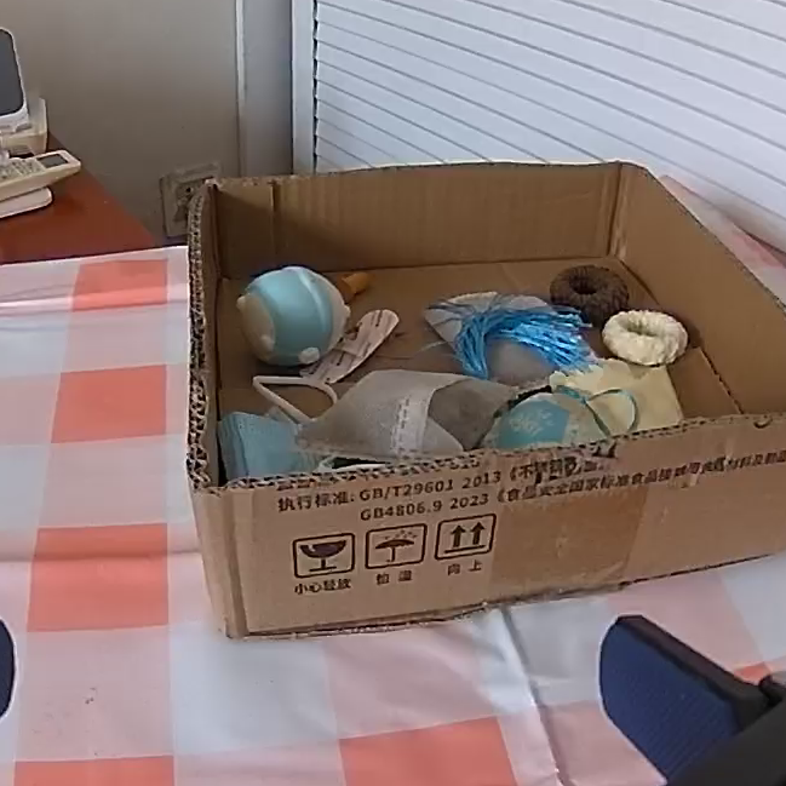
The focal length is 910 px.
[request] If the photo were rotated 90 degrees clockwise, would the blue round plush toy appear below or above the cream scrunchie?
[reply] Above.
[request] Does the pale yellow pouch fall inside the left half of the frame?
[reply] No.
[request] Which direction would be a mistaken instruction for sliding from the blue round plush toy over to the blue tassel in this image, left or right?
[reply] Left.
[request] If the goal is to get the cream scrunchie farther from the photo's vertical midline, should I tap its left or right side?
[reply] Left.
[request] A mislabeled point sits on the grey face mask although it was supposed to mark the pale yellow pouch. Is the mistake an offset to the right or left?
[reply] Left.
